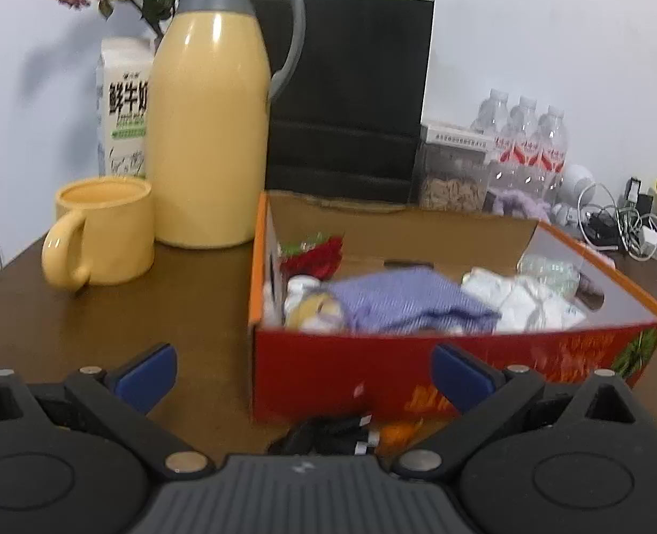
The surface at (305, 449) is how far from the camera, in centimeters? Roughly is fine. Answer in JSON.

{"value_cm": 19}

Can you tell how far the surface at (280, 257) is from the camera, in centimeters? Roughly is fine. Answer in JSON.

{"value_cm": 38}

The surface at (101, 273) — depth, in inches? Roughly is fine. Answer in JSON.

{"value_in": 12}

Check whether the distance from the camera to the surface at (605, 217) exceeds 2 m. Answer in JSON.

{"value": false}

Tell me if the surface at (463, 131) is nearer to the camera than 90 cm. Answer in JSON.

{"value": true}

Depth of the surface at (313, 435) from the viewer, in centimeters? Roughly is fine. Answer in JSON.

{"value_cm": 20}

